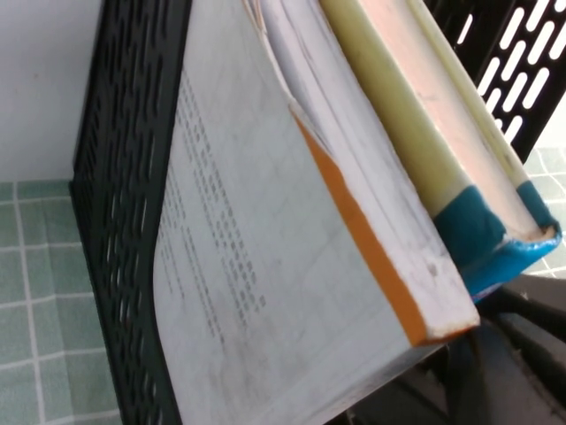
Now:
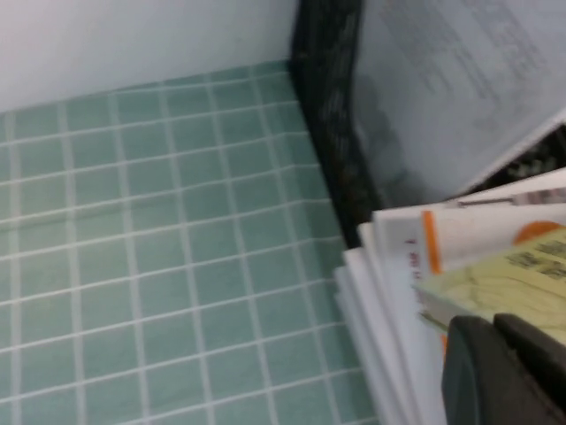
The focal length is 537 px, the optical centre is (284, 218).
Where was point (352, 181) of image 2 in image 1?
[150, 395]
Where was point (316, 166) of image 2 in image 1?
[101, 350]
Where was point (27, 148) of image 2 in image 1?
out of view
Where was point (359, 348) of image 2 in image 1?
out of view
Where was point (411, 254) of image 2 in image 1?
out of view
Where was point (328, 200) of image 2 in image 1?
[115, 405]
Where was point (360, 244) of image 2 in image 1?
out of view
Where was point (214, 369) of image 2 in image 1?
out of view
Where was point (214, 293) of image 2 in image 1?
out of view
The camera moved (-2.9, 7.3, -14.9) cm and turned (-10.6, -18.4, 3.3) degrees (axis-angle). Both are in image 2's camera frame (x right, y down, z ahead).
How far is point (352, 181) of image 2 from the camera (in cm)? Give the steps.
Same point in image 1: (150, 395)
Lens distortion: small
Without the rotation = (150, 395) rotated by (10.6, 18.4, -3.3) degrees = (334, 289)
Disparity in y = 289 - 181 = 108 px
Pixels from centre = 289 - 218 = 71 px
Depth = (focal length × move down - pixels from centre × move ahead) / disparity = (537 × 7.3 - 71 × (-14.9)) / 108 = (3920.1 - (-1057.9)) / 108 = 4978 / 108 = 46.1 cm
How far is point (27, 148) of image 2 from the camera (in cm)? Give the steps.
Same point in image 1: out of view, so can't triangulate
Depth ≈ 53.2 cm
